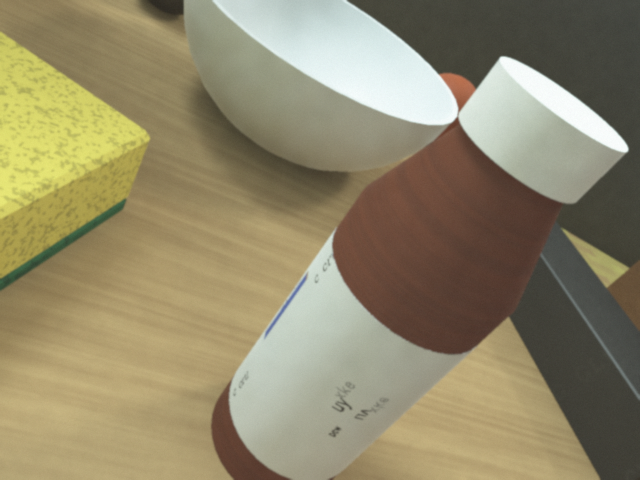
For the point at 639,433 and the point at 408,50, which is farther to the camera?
the point at 408,50

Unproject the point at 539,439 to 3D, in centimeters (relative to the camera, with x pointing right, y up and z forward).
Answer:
(9.8, -8.9, 24.2)

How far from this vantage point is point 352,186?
12.91 inches

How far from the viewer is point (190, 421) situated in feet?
0.544

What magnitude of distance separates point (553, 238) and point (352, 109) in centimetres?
15.9

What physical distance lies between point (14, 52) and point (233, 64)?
0.089 meters

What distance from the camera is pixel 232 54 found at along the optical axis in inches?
9.58

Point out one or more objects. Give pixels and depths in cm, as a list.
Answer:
- bottle (411, 280): 10.9 cm

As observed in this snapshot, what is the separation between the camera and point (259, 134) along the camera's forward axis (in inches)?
10.80

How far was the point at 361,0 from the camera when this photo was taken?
8.011 ft

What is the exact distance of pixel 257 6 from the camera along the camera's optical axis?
352mm

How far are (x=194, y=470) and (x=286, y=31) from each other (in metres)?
0.298

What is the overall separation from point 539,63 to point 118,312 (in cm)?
266.4

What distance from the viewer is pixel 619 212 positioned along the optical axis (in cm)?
281.6

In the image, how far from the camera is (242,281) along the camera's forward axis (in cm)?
22.1

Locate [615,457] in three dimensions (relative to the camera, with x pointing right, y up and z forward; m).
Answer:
(0.130, -0.096, 0.239)

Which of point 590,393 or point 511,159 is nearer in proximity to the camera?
point 511,159

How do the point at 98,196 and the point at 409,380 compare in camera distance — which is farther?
the point at 98,196
